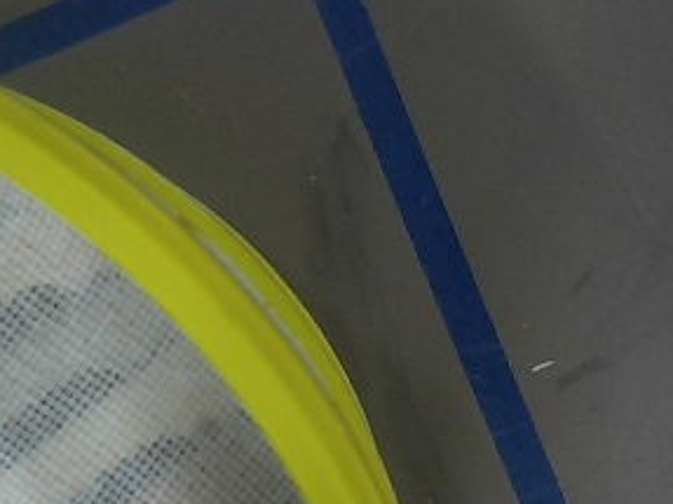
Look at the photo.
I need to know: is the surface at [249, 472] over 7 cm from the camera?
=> yes
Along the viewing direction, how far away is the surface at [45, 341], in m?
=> Roughly 0.155 m.
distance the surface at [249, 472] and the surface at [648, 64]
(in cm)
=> About 14.6 cm apart.
